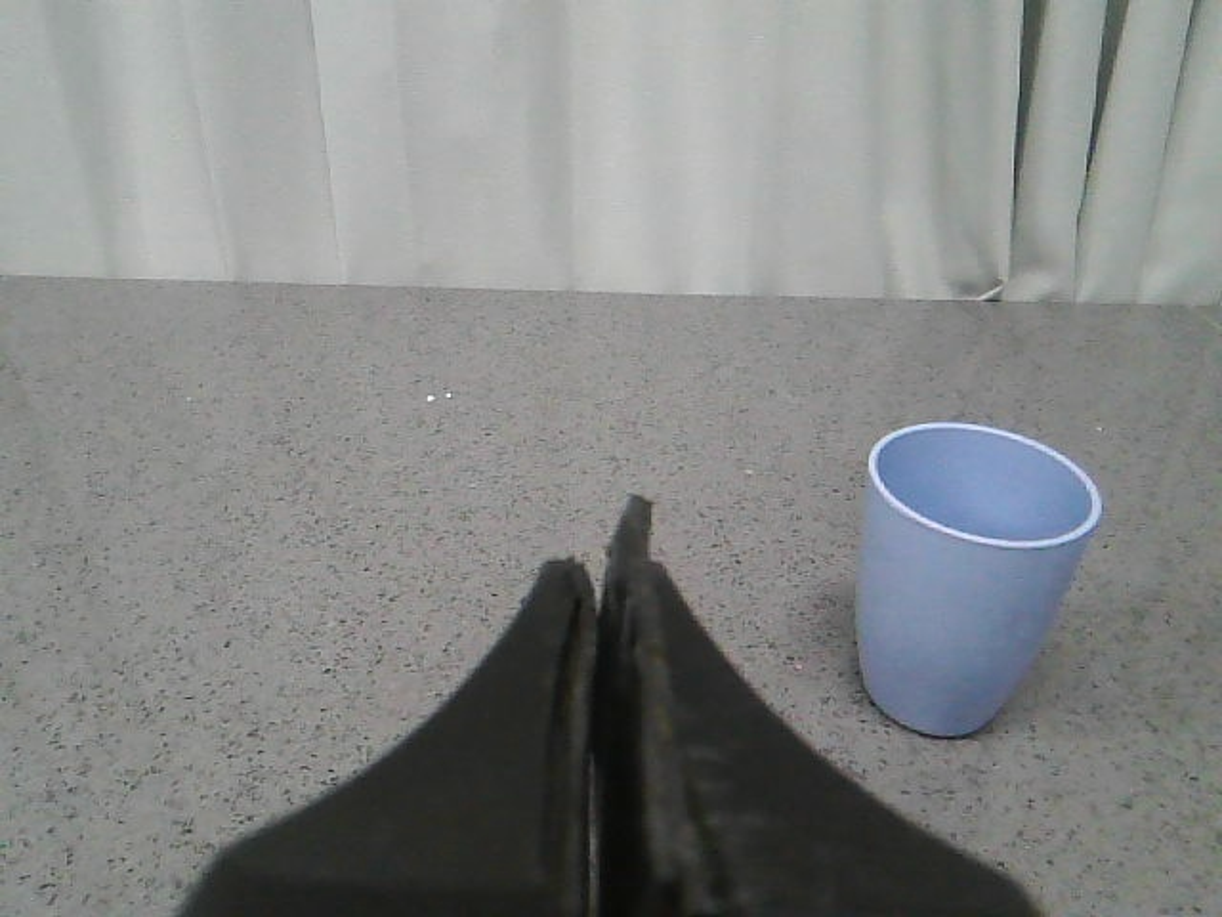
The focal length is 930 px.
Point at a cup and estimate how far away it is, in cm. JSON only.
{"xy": [982, 516], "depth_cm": 38.0}
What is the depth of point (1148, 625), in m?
0.431
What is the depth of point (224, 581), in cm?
44.4
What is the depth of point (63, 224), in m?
0.740
